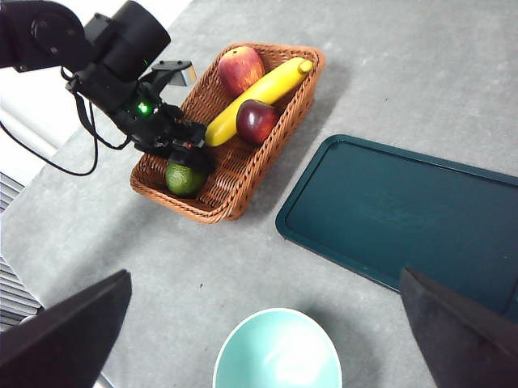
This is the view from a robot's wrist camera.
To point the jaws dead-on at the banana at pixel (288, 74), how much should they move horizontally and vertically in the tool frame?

Right: 3.2 cm, up: 4.2 cm.

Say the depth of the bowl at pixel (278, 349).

Around 38.6 cm.

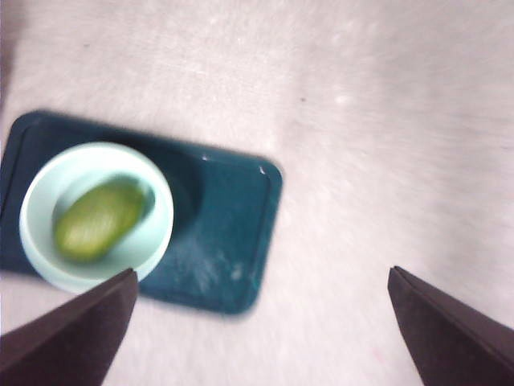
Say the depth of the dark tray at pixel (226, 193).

Around 36.1 cm.

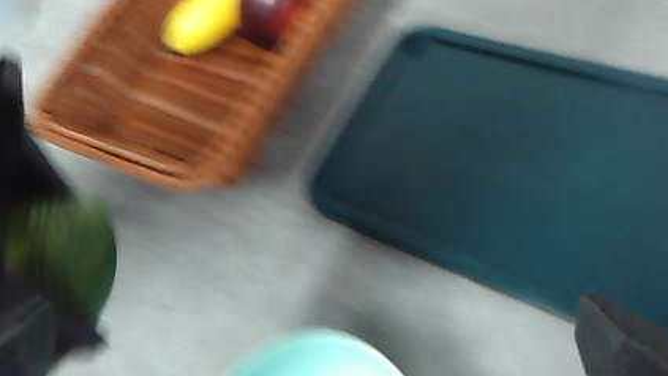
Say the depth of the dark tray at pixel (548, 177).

Around 43.1 cm.

